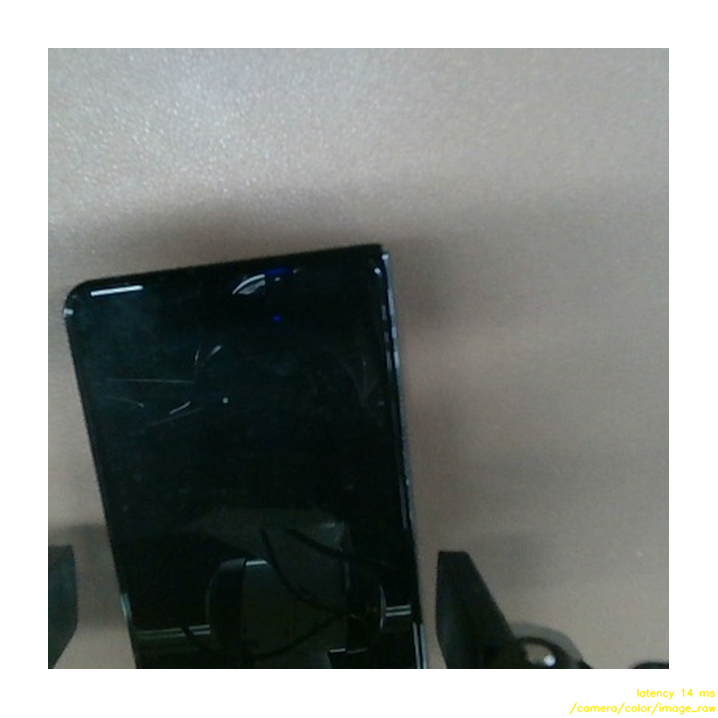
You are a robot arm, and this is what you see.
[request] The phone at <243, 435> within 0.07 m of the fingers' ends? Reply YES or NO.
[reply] YES
